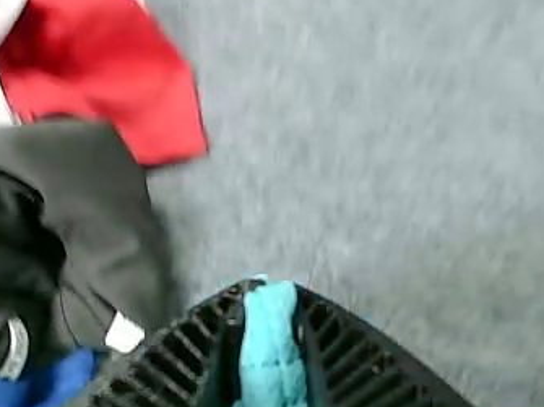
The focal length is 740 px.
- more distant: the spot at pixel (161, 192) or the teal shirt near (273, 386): The spot at pixel (161, 192).
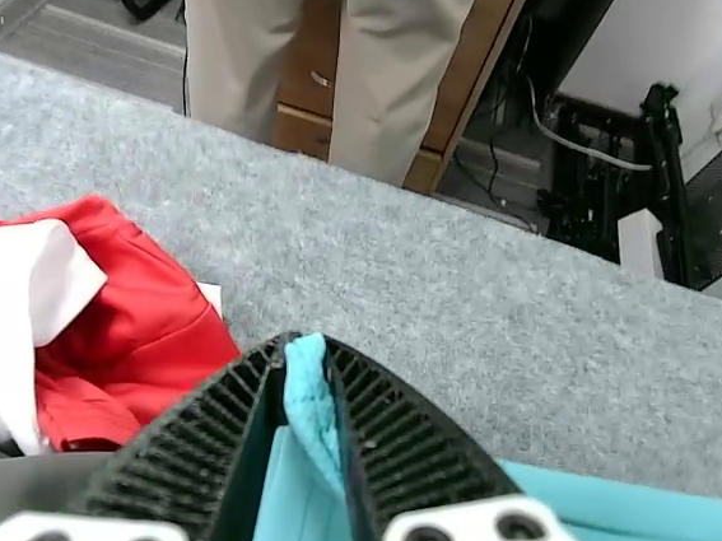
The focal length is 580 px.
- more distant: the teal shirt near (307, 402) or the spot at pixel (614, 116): The spot at pixel (614, 116).
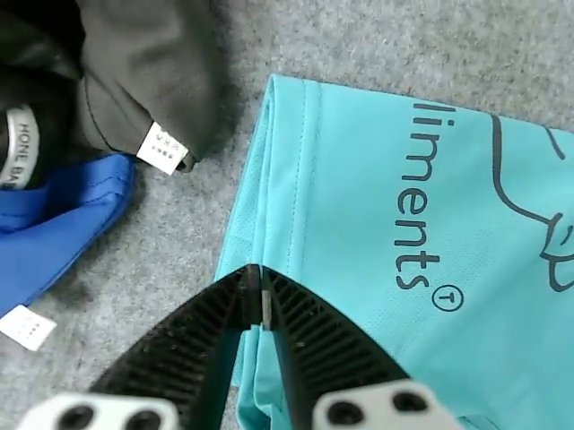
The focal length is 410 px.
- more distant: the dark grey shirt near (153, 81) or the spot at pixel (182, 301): The spot at pixel (182, 301).
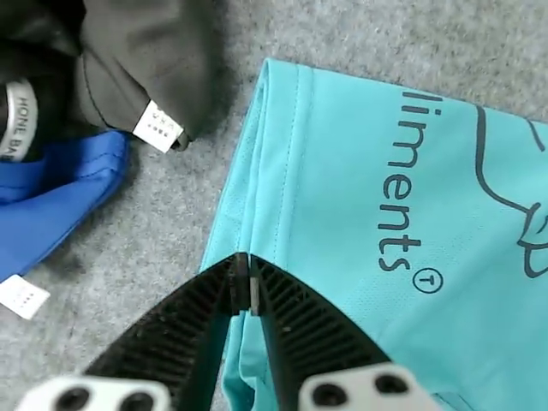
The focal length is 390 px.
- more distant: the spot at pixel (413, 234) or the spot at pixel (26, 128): The spot at pixel (413, 234).
